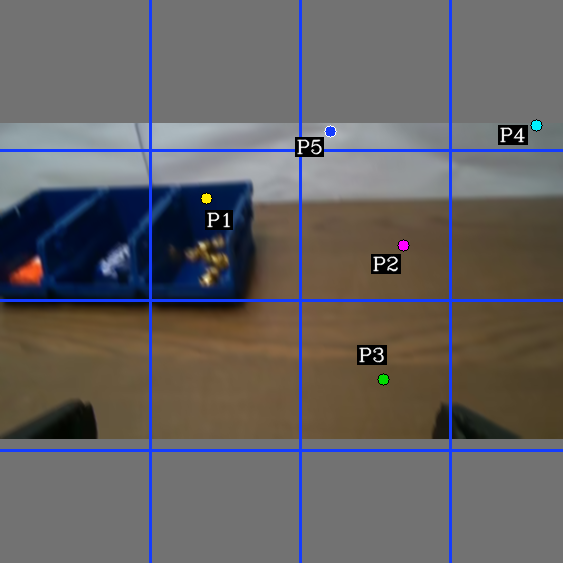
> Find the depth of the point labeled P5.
523mm
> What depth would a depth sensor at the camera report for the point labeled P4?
501mm
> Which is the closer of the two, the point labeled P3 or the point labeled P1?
the point labeled P3
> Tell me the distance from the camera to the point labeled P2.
469mm
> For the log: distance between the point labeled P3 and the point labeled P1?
306mm
